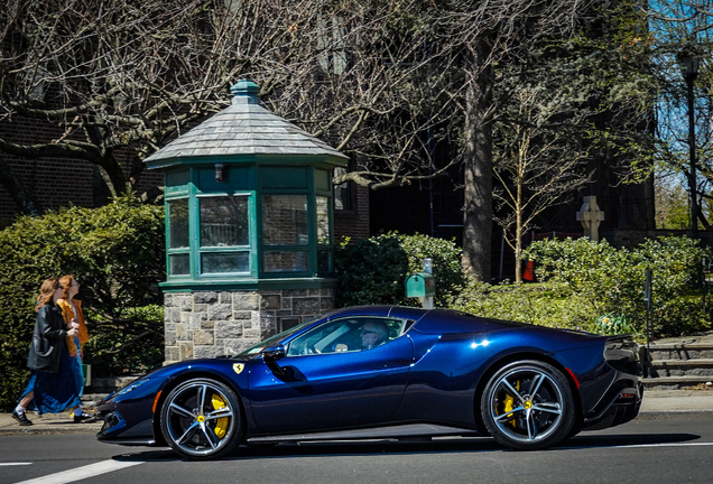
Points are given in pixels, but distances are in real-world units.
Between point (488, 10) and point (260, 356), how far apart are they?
11.3 metres

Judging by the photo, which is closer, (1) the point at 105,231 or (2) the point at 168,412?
(2) the point at 168,412

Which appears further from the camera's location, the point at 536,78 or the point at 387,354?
the point at 536,78

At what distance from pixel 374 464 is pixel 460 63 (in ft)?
55.4

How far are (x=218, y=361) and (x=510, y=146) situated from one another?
19758 millimetres

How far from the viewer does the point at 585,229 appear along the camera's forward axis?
96.3 ft

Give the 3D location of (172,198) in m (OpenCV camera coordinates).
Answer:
(-2.49, -0.58, 13.07)

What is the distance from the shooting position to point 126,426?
7859 mm

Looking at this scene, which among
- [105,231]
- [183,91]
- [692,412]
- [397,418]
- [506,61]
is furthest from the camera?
[506,61]

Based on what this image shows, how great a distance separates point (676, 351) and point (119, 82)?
9.40 m

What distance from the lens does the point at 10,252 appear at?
12211 millimetres

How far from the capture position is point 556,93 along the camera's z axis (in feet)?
73.0

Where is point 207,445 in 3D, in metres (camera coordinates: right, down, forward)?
(-1.20, 1.65, 7.84)

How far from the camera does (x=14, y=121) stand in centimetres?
1819

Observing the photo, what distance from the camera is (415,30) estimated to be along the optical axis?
59.6 ft

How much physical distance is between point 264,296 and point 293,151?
6.31ft

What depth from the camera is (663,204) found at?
63.2 meters

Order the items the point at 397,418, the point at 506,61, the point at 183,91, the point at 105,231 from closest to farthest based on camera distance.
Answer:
the point at 397,418
the point at 105,231
the point at 183,91
the point at 506,61

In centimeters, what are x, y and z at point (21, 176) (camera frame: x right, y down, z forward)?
(-635, -124, 1836)

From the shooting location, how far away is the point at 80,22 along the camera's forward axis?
15508mm

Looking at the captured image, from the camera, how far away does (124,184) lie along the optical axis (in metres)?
16.8

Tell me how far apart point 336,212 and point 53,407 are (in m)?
13.8

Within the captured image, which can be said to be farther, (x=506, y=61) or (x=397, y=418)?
(x=506, y=61)
